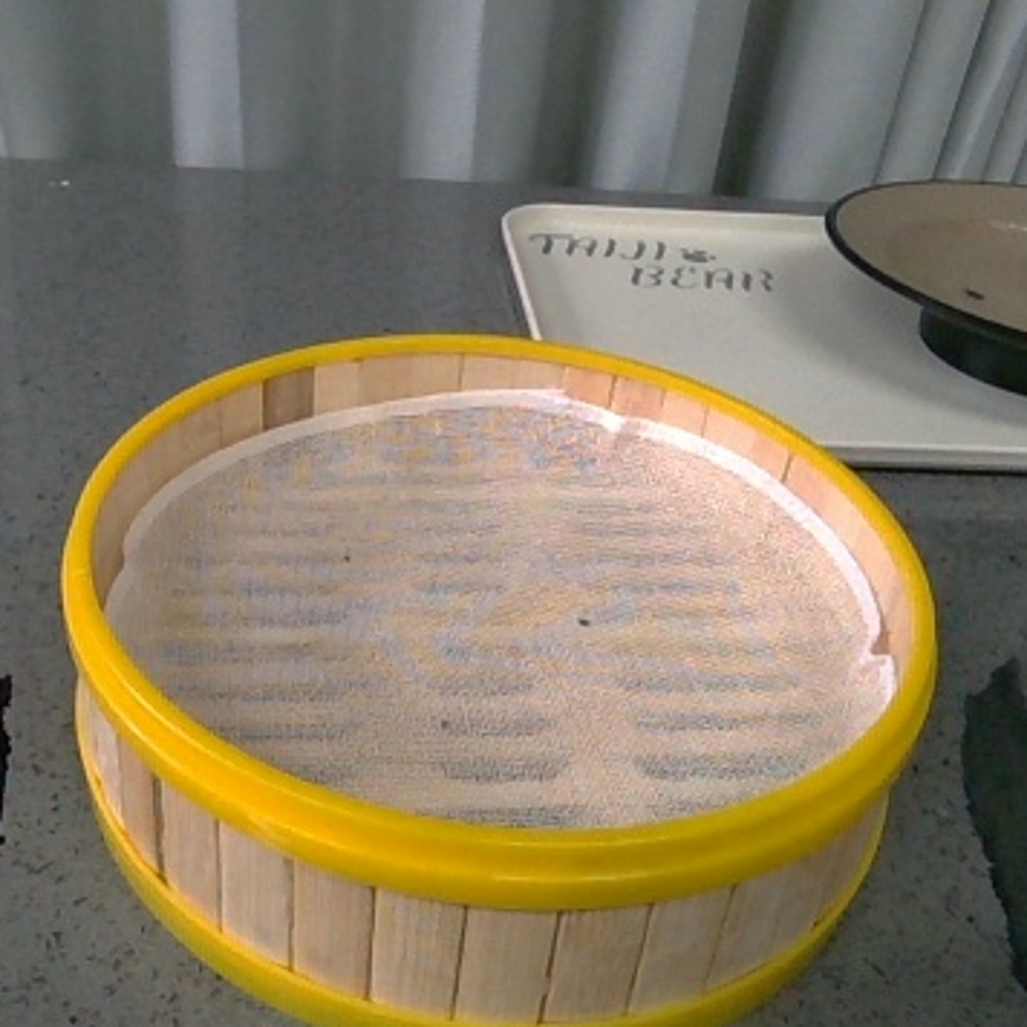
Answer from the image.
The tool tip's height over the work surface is 162 mm.
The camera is 234 mm above the work surface.
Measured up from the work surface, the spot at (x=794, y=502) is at 51 mm.
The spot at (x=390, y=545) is 28 mm above the work surface.
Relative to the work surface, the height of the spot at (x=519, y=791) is 25 mm.
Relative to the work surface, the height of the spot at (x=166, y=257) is 0 mm.
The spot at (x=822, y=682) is 32 mm above the work surface.
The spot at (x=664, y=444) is 47 mm above the work surface.
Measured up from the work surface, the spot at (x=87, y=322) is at 0 mm.
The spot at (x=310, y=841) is 62 mm above the work surface.
